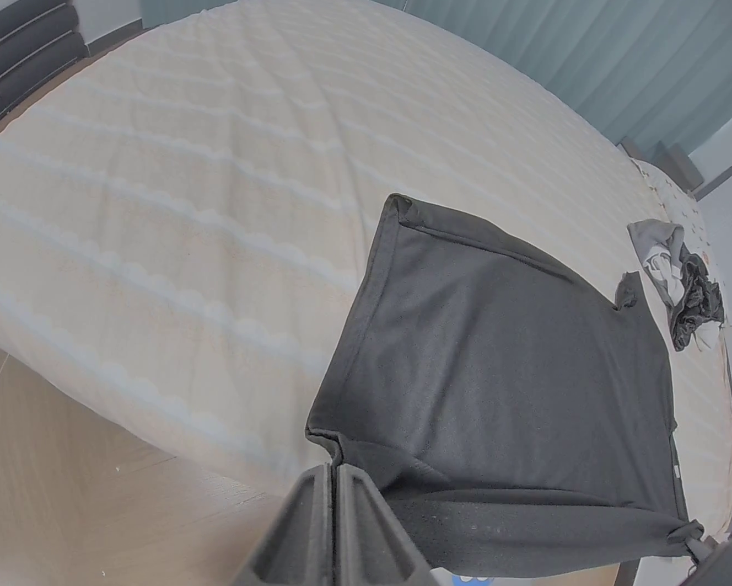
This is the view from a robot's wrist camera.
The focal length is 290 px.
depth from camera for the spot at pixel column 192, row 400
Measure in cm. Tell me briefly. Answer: Close to 16.8 cm.
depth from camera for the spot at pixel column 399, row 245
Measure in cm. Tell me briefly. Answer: Close to 27.8 cm.
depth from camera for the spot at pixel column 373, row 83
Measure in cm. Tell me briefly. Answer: Close to 43.8 cm.
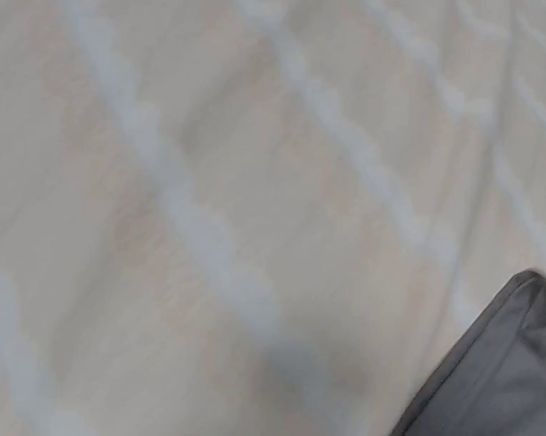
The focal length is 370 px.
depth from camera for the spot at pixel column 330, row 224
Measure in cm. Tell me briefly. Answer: Close to 15.2 cm.
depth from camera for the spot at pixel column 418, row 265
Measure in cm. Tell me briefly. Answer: Close to 14.9 cm.
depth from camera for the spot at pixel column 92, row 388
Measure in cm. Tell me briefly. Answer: Close to 11.7 cm.
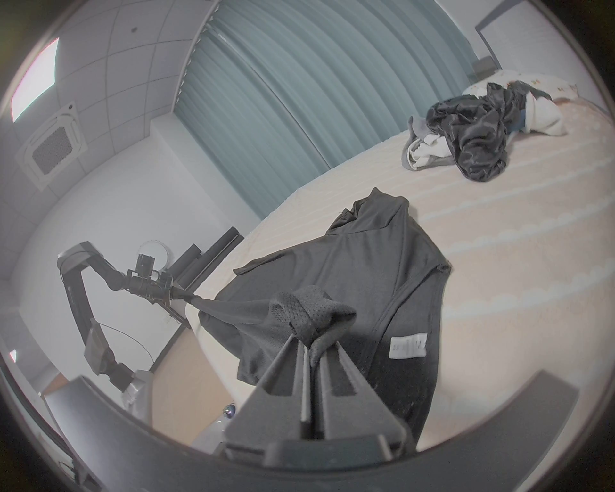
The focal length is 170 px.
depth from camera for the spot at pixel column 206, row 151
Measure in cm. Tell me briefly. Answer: Close to 216.7 cm.
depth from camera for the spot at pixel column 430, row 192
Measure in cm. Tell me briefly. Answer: Close to 25.1 cm.
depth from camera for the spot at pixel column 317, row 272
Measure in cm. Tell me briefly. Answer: Close to 28.7 cm.
